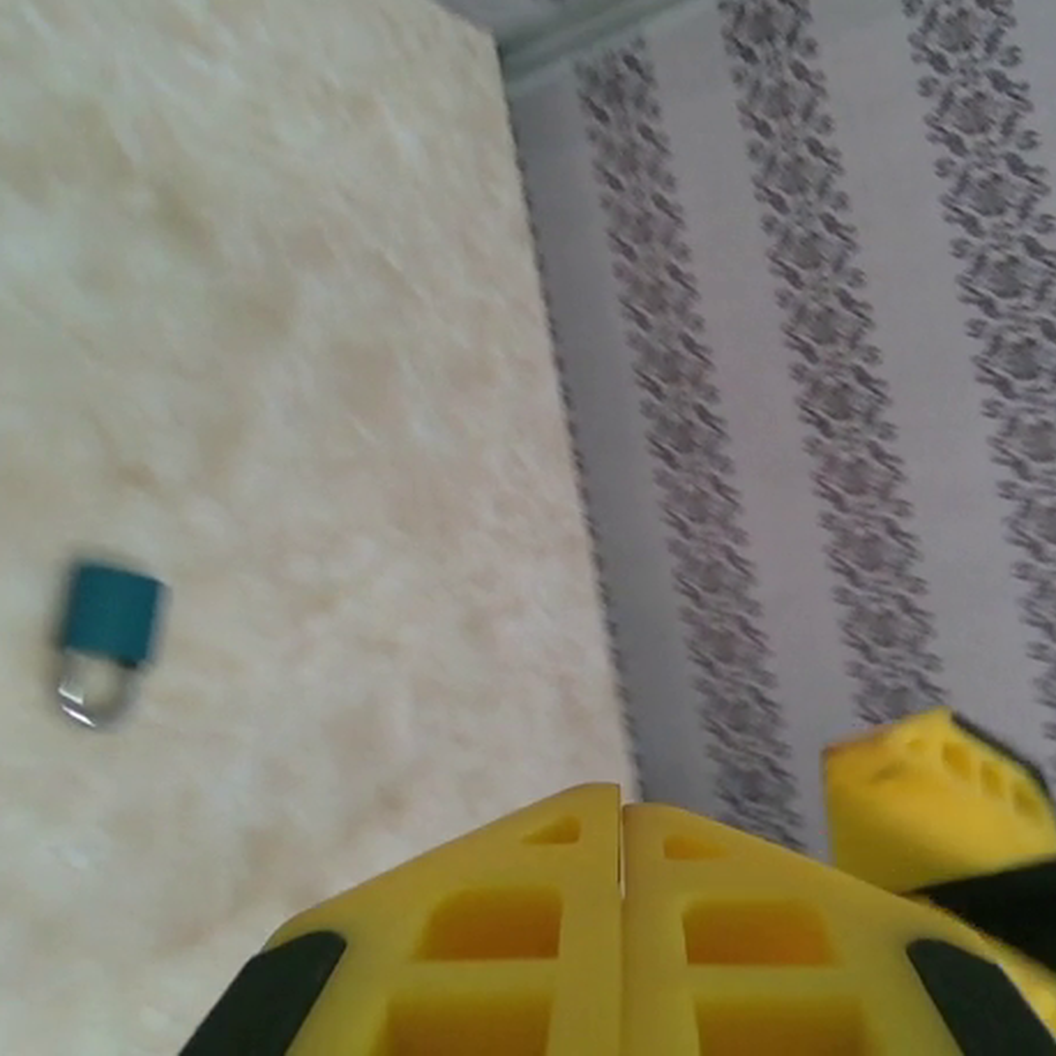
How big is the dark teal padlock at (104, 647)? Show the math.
Actual size ~ 6.1 cm
Opposite edges: (88, 724), (121, 568)
Apparent size = sqrt((121 - 88)**2 + (724 - 568)**2) = 159 px
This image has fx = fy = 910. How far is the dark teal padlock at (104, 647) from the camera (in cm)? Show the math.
Depth = focal length * actual size / apparent size = 910 * 6.1 / 159 = 34.9 cm
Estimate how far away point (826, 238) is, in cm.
69.9
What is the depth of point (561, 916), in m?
0.069
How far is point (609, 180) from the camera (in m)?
0.774
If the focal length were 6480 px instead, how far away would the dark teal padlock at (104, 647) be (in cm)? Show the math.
Depth = focal length * actual size / apparent size = 6480 * 6.1 / 159 = 248.6 cm
